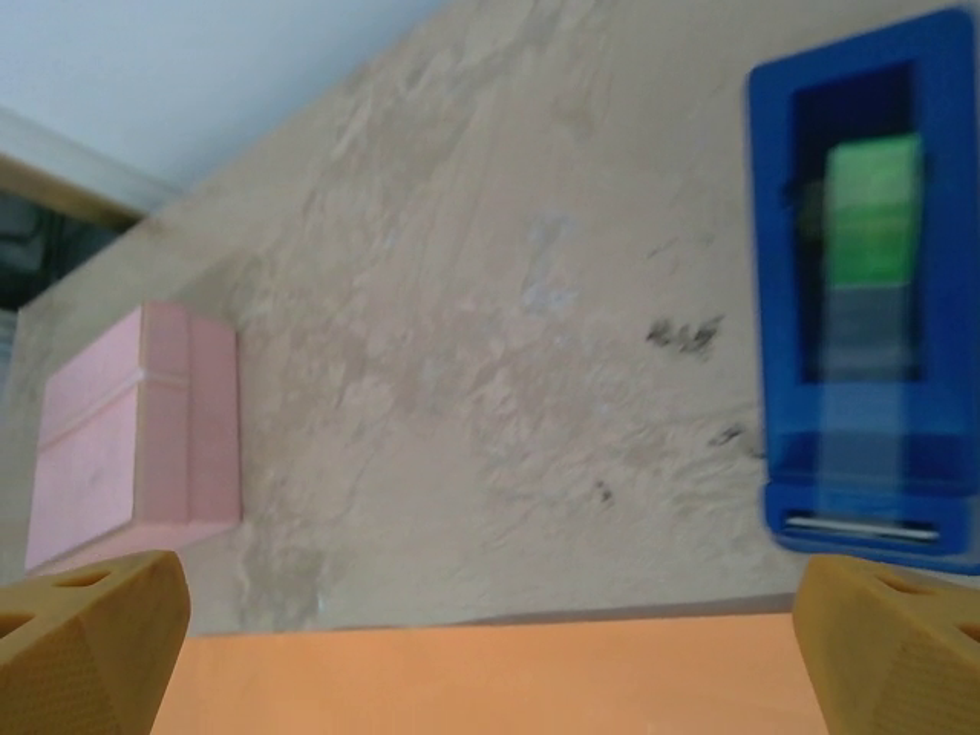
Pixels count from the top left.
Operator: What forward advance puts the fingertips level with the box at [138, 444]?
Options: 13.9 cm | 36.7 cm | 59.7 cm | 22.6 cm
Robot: 22.6 cm
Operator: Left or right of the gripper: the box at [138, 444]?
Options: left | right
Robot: left
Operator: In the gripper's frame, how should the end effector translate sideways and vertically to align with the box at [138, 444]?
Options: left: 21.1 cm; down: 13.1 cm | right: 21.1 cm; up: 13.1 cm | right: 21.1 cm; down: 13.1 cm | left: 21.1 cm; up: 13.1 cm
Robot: left: 21.1 cm; down: 13.1 cm
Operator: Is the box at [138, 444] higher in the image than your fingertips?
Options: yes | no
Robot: yes
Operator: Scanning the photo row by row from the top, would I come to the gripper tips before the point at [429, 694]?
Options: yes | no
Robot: yes
